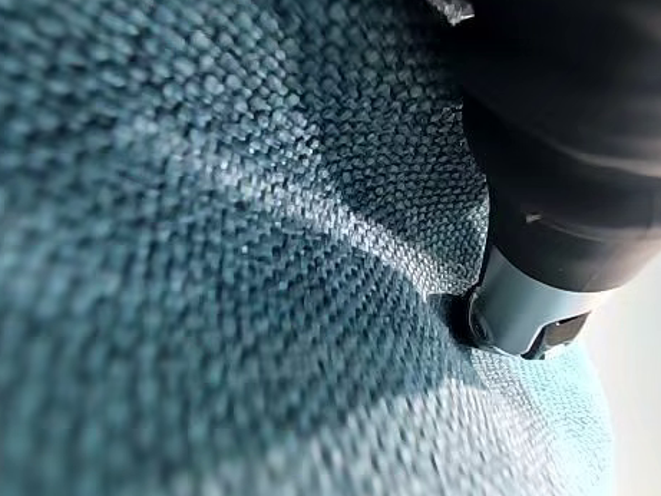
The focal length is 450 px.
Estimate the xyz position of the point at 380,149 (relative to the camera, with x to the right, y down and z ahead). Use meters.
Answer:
(0.008, -0.016, 0.072)

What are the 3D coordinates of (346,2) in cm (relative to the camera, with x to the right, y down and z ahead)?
(0.2, -3.4, 6.2)

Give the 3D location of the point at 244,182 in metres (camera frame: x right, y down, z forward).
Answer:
(-0.013, -0.010, 0.071)

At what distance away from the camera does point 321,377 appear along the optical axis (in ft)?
0.225

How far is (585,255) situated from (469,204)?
0.086 feet

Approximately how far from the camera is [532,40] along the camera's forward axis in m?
0.051

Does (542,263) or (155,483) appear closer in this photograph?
(155,483)

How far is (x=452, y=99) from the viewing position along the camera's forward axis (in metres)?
0.071

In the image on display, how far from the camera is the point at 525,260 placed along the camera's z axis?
72 millimetres

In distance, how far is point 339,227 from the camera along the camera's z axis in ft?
0.242

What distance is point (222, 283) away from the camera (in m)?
0.068

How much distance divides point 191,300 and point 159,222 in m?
0.011

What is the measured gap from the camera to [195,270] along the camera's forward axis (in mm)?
66

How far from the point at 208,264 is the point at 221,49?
0.030 meters

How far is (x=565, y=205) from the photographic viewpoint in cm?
6.3

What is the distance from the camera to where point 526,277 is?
74mm

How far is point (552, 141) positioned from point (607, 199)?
0.013 metres
